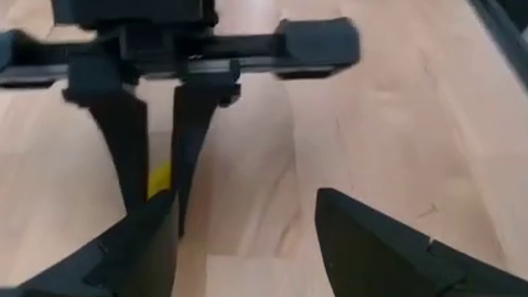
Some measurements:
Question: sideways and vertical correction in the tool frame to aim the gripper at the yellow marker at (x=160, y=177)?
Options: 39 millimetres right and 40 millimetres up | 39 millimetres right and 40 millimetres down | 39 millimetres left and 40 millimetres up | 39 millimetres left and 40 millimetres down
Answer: 39 millimetres left and 40 millimetres down

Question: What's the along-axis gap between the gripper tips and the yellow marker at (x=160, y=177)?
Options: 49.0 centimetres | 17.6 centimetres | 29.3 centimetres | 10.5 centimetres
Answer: 10.5 centimetres

